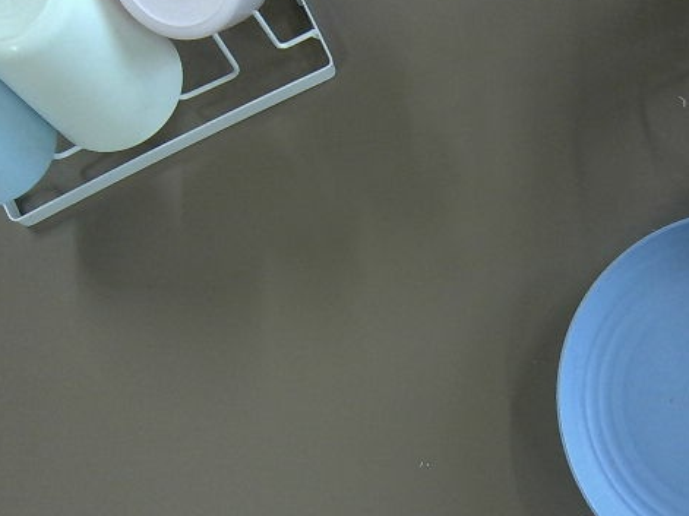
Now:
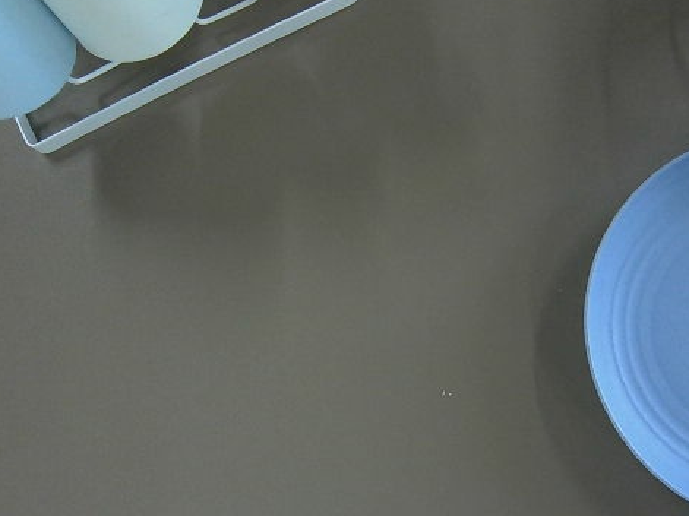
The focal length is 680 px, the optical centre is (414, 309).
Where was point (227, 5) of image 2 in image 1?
[208, 80]
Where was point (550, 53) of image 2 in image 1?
[524, 128]
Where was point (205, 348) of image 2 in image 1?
[186, 419]
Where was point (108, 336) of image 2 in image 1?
[91, 408]
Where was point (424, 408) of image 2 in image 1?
[401, 479]
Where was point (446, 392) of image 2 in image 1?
[423, 463]
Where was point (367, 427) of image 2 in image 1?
[345, 498]
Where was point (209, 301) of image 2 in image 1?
[190, 373]
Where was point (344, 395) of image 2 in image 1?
[322, 466]
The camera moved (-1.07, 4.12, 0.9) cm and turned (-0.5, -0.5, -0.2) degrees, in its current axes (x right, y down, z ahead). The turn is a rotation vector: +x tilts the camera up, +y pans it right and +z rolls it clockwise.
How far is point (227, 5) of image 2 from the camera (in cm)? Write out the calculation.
Match in image 1: (208, 80)
Lens distortion: small
With the camera's turn undone = (208, 80) rotated by (0.5, 0.5, 0.2) degrees = (215, 73)
Disparity in y = 73 - 5 = 68 px
Pixels from centre = 73 - 309 = -236 px
Depth = (focal length * move down - pixels from centre * move ahead) / disparity = (680 * 4.12 - (-236) * 0.9) / 68 = (2801.6 - (-212.4)) / 68 = 3014 / 68 = 44.3 cm
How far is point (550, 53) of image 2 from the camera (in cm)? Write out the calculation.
Match in image 1: (524, 128)
Lens distortion: small
With the camera's turn undone = (524, 128) rotated by (0.5, 0.5, 0.2) degrees = (531, 122)
Disparity in y = 122 - 53 = 69 px
Pixels from centre = 122 - 309 = -187 px
Depth = (focal length * move down - pixels from centre * move ahead) / disparity = (680 * 4.12 - (-187) * 0.9) / 69 = (2801.6 - (-168.3)) / 69 = 2969.9 / 69 = 43.0 cm
